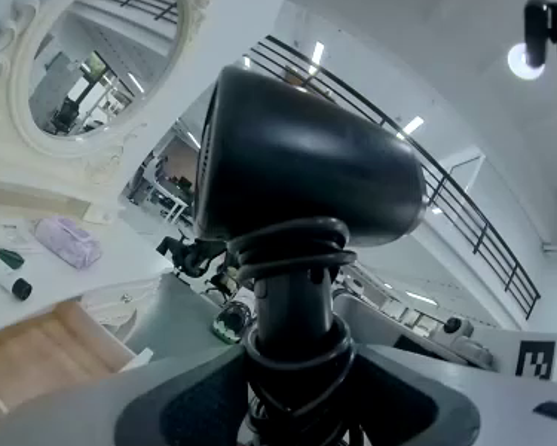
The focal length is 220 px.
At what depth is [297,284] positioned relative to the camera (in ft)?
0.30

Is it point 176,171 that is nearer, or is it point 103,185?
point 103,185

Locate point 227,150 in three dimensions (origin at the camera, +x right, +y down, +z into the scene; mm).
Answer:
(-19, -27, 84)

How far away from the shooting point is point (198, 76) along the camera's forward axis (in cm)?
91.6

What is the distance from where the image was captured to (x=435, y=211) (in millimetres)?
3039

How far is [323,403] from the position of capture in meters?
0.08

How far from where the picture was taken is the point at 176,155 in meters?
5.87

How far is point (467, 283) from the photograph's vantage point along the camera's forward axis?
293.2 centimetres

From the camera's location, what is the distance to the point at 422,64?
10.263 feet

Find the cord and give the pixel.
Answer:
[293,367]

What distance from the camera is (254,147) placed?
0.09 meters

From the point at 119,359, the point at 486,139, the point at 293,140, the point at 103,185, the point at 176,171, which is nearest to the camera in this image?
the point at 293,140

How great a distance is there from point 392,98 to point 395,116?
378 millimetres

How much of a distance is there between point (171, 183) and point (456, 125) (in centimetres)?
667.0

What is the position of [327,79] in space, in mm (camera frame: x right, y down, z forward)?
(778, -2417, 3383)

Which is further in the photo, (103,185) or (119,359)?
(103,185)

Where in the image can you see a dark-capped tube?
(5, 275)

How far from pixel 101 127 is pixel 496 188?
17.812ft

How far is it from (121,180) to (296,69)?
3.61 metres
